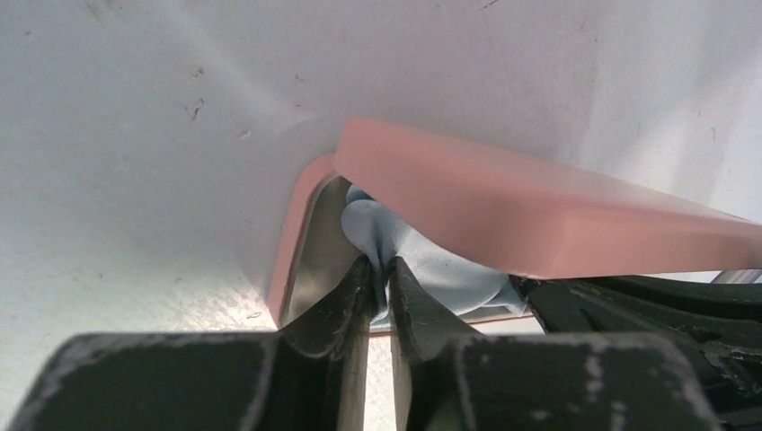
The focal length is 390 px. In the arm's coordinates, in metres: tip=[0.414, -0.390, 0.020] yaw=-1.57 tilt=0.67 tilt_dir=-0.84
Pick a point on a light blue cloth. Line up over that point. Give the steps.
Light blue cloth: at (466, 286)
Where the gripper would land: (378, 262)
Error right in the picture ≈ 0.045 m
Error up in the picture ≈ -0.027 m
Picture right, in the arm's axes = (cos(yaw), sin(yaw)) = (cos(-1.57), sin(-1.57)) = (0.001, -1.000)
Picture up, in the arm's axes = (-sin(yaw), cos(yaw)) = (1.000, 0.001)
Move = error right × picture right + error up × picture up = 0.045 × (0.001, -1.000) + (-0.027) × (1.000, 0.001) = (-0.027, -0.045) m
New position = tip + move = (0.414, -0.390) + (-0.027, -0.045) = (0.387, -0.435) m
Distance to move = √((-0.027)² + (-0.045)²) = 0.052 m
Already lined up (within 0.02 m)? 0.052 ≥ 0.02, so no
